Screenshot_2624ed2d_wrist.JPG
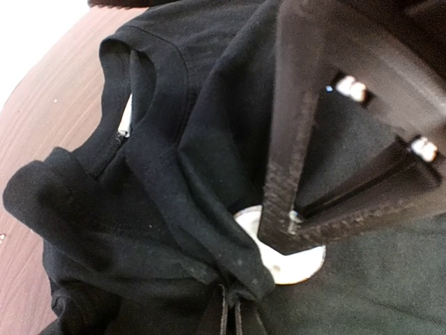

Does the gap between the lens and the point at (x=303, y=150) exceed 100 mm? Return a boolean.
false
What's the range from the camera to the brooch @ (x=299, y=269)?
about 89 mm
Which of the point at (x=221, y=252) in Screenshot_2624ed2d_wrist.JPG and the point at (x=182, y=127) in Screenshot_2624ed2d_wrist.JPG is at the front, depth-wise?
the point at (x=221, y=252) in Screenshot_2624ed2d_wrist.JPG
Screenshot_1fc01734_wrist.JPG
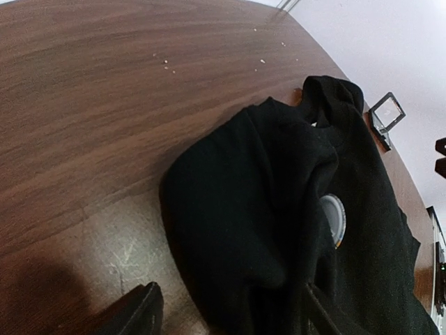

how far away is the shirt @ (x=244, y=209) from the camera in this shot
about 145 mm
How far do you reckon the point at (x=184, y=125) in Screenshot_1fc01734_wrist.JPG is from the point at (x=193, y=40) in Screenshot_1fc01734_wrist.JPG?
about 114 mm
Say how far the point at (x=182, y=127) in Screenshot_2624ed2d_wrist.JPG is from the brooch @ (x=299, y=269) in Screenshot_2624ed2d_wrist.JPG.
about 90 mm
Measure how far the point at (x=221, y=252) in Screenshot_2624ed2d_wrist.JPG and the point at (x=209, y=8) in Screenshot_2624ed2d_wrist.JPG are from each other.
about 196 mm
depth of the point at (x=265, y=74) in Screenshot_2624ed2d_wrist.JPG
about 133 mm
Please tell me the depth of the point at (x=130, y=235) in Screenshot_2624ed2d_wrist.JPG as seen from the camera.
about 102 mm
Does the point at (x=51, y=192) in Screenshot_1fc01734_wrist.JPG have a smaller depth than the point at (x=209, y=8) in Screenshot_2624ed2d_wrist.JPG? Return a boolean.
true
